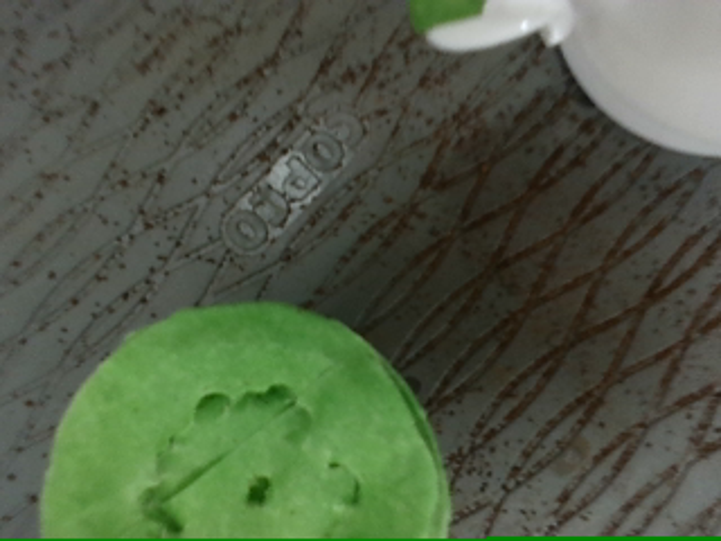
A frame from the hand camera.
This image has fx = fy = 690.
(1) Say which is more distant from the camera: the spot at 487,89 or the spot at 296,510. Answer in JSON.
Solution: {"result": "spot at 487,89"}
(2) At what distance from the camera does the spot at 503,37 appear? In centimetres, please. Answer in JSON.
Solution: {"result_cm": 9.6}
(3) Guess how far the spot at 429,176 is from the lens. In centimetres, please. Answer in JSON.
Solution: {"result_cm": 13.5}
